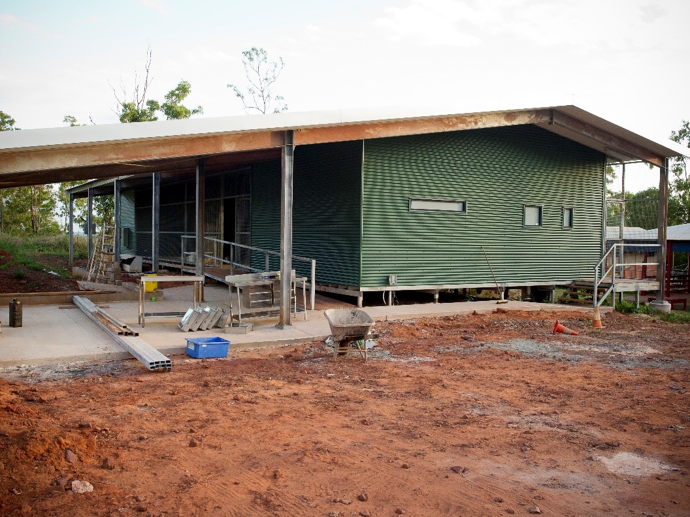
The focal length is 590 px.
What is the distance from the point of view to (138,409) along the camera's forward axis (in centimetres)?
584

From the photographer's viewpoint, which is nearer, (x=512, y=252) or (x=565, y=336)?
(x=565, y=336)

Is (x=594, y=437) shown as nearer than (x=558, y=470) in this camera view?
No

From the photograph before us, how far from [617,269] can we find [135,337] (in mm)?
17942

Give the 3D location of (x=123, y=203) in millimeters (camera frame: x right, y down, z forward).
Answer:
(-11596, -2896, 30726)

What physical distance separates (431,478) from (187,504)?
175 centimetres

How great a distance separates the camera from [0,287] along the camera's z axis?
20329mm

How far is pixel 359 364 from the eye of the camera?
8.38 m

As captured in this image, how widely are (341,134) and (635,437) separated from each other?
24.4ft

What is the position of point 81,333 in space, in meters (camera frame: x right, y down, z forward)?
(-4.34, 1.23, 9.63)

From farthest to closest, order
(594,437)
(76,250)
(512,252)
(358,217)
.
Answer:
(76,250) > (512,252) > (358,217) > (594,437)

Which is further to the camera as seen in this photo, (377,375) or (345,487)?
(377,375)

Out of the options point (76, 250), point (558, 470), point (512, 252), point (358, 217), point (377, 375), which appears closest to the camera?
point (558, 470)

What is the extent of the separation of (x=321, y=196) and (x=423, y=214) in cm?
255

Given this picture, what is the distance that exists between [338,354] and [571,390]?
3.27 metres

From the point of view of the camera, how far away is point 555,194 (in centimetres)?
1678

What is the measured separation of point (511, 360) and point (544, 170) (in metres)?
9.12

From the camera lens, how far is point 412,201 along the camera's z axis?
14.2 metres

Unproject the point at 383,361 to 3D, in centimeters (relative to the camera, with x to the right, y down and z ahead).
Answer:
(56, 151, 866)

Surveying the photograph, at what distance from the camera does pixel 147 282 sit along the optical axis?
12425 millimetres

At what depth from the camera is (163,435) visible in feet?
16.7

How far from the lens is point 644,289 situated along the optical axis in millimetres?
15742

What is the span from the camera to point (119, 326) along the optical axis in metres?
9.56
